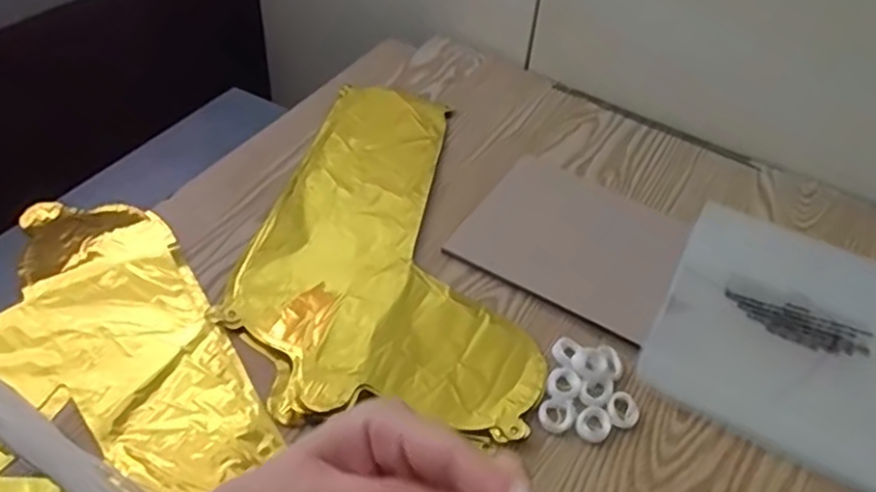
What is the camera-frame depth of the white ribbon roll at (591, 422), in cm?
48.3
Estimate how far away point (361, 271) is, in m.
0.604
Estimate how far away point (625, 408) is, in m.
0.489
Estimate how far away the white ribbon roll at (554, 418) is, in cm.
48.5
